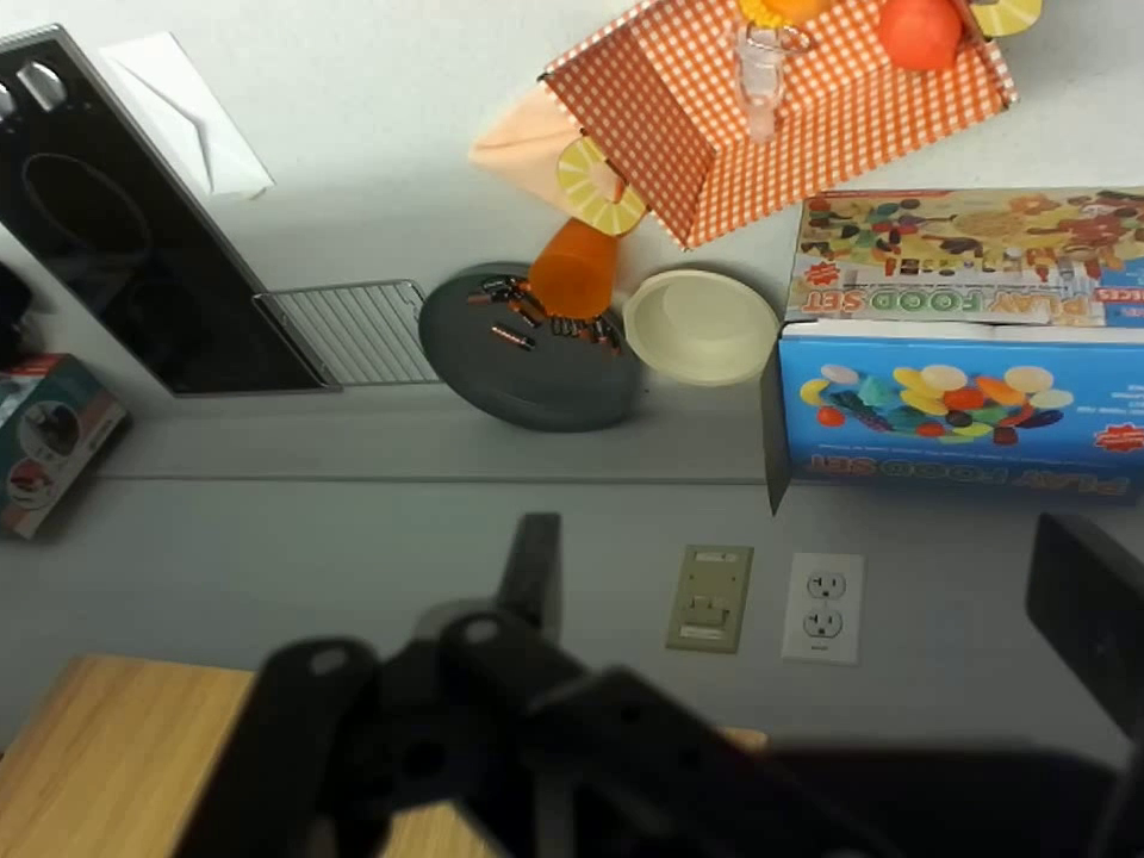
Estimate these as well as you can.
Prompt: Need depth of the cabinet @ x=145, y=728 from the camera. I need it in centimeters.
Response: About 49.8 centimeters.

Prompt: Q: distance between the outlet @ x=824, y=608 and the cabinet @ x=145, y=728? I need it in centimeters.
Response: Around 56.3 centimeters.

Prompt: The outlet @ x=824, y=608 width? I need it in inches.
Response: I'd estimate 2.7 inches.

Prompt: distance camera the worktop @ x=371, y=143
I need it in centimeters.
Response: The depth is 85.1 centimeters.

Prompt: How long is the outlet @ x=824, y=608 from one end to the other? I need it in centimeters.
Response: 10.7 centimeters, roughly.

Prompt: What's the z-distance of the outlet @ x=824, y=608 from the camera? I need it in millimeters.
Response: The depth is 822 millimeters.

